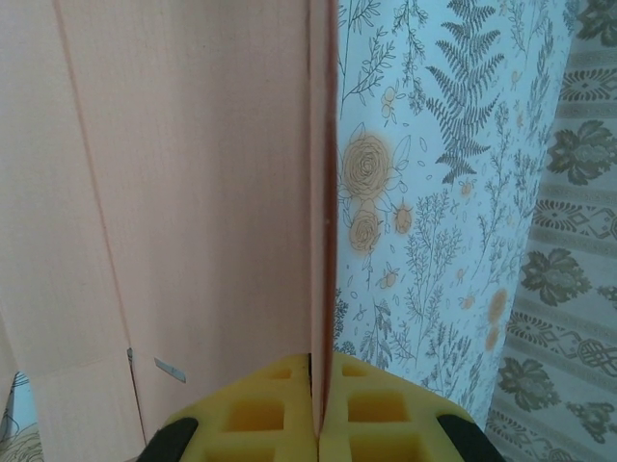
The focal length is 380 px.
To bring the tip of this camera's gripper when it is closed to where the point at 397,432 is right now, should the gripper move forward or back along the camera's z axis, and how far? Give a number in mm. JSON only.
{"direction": "back", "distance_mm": 35}

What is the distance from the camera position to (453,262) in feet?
1.08

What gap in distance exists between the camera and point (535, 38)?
33.0 centimetres

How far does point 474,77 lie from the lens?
28.8 centimetres

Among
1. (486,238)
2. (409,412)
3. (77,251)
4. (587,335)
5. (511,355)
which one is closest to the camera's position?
(409,412)

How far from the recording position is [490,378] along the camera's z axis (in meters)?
0.44

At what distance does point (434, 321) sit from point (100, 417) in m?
0.26

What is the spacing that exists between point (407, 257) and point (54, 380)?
22.7 centimetres

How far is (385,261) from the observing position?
0.27m

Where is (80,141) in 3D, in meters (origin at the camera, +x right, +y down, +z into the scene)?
(-0.091, -0.035, 0.148)

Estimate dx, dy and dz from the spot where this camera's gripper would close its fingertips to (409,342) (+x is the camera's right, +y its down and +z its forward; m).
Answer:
(0.081, 0.058, 0.222)

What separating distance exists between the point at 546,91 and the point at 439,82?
6.97 inches

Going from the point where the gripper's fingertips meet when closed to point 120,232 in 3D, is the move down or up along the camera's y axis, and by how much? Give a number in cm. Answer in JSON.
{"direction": "up", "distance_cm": 3.5}

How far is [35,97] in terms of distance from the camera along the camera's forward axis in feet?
0.44

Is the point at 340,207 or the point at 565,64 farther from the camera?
the point at 565,64

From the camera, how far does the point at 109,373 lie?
172mm

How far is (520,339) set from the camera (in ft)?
1.53

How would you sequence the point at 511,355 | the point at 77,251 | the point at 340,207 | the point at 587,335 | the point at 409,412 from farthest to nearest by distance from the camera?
the point at 511,355 → the point at 587,335 → the point at 340,207 → the point at 77,251 → the point at 409,412

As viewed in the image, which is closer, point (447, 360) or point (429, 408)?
point (429, 408)

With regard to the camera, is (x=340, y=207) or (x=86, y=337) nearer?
(x=86, y=337)

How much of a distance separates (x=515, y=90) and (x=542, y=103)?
5.9cm

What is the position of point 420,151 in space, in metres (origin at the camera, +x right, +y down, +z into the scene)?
(0.078, -0.056, 0.268)

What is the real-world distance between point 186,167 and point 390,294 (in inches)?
7.36

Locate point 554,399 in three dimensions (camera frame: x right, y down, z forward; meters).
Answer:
(0.287, 0.200, 0.439)

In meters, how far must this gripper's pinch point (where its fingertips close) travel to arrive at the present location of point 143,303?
0.11

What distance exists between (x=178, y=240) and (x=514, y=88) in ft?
1.03

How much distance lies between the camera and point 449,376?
376mm
